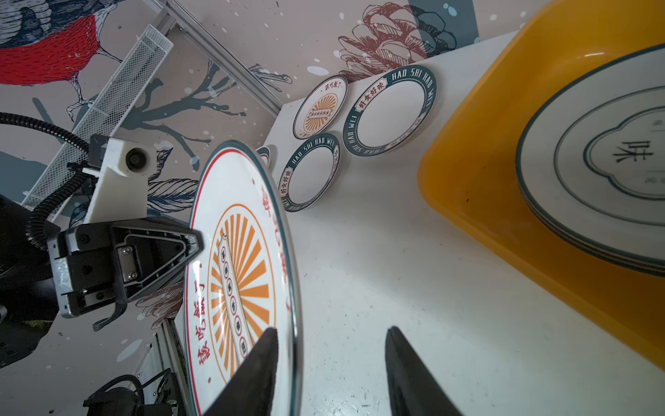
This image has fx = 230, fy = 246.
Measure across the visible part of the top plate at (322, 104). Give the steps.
True size ≈ 18.0 cm
Opposite edges: (297, 137), (344, 76)
Apparent size = √((344 - 297)² + (137 - 76)²) = 77 px
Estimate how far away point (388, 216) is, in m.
0.339
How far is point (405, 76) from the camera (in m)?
0.424
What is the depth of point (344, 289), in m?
0.336
